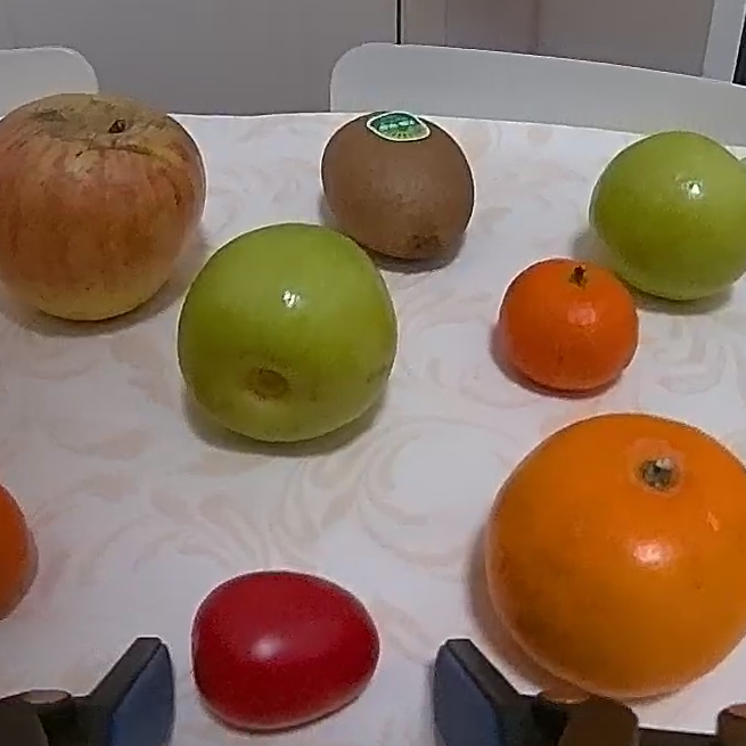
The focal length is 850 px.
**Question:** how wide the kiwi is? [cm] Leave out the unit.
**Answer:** 4.8

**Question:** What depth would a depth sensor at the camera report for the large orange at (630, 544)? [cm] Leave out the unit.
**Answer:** 14.2

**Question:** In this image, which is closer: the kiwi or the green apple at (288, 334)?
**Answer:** green apple

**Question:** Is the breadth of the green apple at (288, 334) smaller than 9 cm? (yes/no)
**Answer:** yes

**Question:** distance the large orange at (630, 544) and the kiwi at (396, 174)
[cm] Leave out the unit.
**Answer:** 15.5

